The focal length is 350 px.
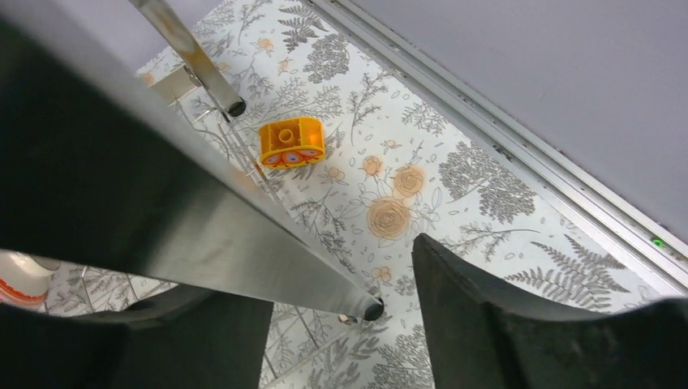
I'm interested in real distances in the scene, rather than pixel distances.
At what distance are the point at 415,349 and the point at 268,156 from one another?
0.697 ft

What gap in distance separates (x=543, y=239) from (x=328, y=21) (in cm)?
33.1

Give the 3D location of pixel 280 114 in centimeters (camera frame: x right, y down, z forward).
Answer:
(-7.3, -9.2, 38.2)

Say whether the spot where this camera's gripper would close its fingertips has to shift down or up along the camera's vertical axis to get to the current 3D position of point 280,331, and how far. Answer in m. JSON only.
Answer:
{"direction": "down", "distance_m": 0.099}

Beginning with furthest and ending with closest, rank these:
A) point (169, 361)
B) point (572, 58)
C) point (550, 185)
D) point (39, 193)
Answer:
1. point (550, 185)
2. point (572, 58)
3. point (169, 361)
4. point (39, 193)

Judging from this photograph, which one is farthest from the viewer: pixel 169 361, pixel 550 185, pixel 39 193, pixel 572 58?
pixel 550 185

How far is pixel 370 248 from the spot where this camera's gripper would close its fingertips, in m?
0.174

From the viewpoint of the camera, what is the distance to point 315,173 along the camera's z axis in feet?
1.157

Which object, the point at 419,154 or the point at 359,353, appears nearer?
the point at 359,353

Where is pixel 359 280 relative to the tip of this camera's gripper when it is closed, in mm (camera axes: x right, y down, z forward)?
(12, 55, 163)

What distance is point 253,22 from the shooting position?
17.03 inches

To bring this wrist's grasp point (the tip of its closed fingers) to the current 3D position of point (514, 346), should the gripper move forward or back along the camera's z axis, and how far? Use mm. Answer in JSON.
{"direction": "back", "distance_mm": 90}

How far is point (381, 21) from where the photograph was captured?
0.434 m

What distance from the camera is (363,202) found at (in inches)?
13.19

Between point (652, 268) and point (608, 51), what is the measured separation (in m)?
0.175

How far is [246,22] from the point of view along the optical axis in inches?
17.11

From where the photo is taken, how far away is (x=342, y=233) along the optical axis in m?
0.329

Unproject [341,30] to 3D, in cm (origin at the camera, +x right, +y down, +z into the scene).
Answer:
(-0.6, -19.8, 41.0)

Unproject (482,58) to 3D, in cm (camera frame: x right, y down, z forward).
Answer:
(13.7, -14.2, 35.5)

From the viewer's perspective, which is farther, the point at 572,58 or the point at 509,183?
the point at 509,183

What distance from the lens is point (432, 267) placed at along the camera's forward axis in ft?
0.380

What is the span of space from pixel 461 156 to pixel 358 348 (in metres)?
0.198

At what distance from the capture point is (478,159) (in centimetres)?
32.9

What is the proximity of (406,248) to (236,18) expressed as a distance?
1.169 feet

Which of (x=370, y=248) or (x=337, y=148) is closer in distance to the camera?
(x=370, y=248)

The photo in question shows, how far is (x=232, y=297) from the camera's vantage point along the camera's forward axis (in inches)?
3.52

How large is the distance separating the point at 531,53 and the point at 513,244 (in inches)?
6.58
